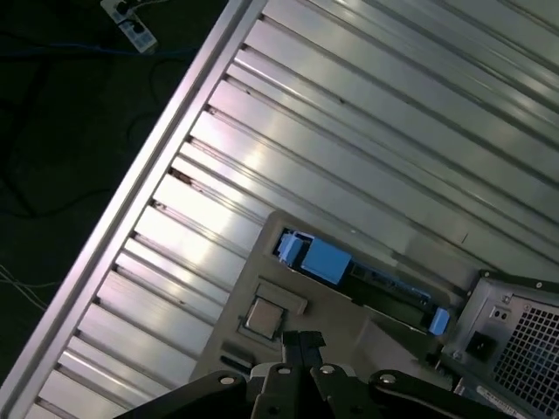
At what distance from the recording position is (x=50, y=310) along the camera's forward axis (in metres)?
0.365

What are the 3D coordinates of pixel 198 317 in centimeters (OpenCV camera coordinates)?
(-8.5, 11.2, 37.3)

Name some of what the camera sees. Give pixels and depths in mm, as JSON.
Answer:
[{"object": "disk", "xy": [325, 259], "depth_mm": 217}]

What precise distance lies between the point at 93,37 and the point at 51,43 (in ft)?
0.470

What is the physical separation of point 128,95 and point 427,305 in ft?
4.077

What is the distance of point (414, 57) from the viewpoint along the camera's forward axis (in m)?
0.392

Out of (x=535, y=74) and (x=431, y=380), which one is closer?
(x=431, y=380)

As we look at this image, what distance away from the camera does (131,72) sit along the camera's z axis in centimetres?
120.1

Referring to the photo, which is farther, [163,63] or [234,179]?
[163,63]

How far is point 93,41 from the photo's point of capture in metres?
1.196

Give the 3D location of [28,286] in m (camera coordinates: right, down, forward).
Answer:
(-0.844, 0.248, 1.162)

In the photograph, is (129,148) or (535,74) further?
(129,148)

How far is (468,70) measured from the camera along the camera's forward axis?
393 millimetres

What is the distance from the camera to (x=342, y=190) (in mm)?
383

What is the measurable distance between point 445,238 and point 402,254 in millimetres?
53

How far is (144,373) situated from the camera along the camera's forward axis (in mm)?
368

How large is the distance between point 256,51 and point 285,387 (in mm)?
371

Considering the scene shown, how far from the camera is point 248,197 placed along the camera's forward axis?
38.0cm
